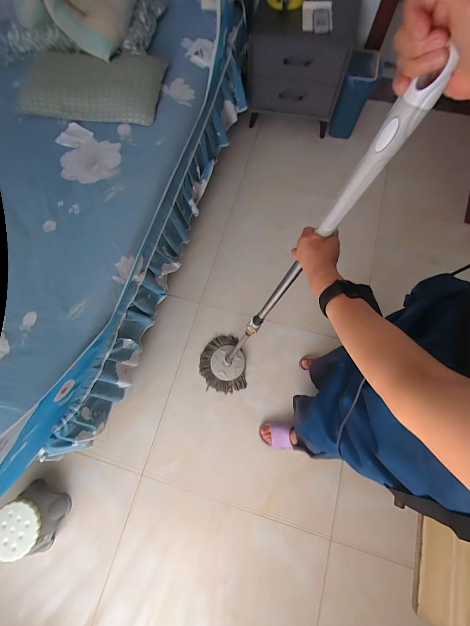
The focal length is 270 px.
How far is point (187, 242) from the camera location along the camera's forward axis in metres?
1.268

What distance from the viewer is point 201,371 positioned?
1186 millimetres

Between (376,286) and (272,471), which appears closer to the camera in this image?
(272,471)

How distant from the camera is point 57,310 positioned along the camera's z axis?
2.717ft

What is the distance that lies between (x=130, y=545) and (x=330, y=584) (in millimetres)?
788

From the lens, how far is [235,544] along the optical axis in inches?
39.57

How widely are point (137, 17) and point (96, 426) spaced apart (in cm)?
171.4

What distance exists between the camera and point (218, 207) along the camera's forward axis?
55.02 inches

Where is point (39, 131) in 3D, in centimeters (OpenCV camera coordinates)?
(-79.1, -73.3, 107.6)

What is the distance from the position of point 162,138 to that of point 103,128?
0.786 ft

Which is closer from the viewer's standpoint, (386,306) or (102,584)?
(102,584)

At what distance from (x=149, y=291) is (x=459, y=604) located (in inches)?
46.99

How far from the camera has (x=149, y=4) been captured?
123.1cm

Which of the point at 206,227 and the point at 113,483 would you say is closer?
the point at 113,483

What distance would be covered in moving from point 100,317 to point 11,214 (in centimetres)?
50.5

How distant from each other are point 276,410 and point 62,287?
36.21 inches

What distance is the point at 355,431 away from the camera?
44.7cm

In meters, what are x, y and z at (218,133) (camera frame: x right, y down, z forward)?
(-0.083, -0.877, 1.304)

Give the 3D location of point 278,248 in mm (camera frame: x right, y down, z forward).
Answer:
(235, -349, 1448)

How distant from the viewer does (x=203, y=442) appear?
1.096m

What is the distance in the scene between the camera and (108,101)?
104.3 centimetres
